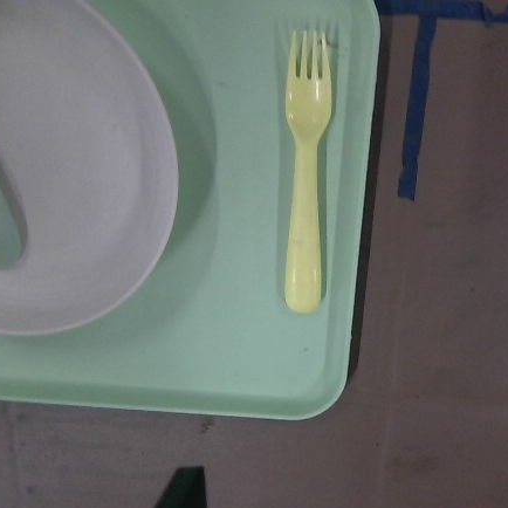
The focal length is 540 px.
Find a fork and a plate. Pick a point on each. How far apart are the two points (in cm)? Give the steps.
Fork: pixel (308, 81), depth ≈ 29.4 cm
Plate: pixel (82, 131), depth ≈ 30.4 cm
Gap across the image ≈ 13.0 cm
Depth gap = 30.4 - 29.4 = 1.0 cm
Distance = √(gap across the image² + depth gap²) = √(13.0² + 1.0²) = 13.0 cm
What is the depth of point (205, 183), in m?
0.316
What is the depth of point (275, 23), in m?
0.291
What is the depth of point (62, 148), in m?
0.306
